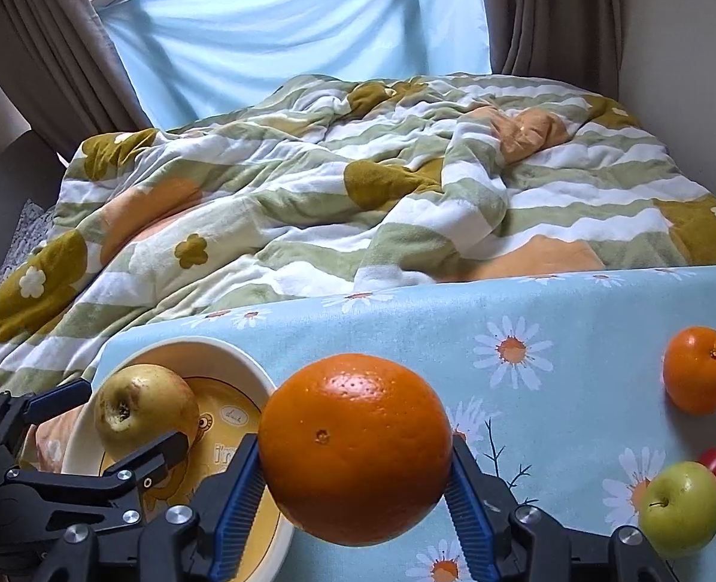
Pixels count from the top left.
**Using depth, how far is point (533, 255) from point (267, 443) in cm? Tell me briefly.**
The distance is about 45.9 centimeters.

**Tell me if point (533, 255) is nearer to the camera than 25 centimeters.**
nope

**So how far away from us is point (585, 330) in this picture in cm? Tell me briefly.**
Depth: 21.7 centimeters.

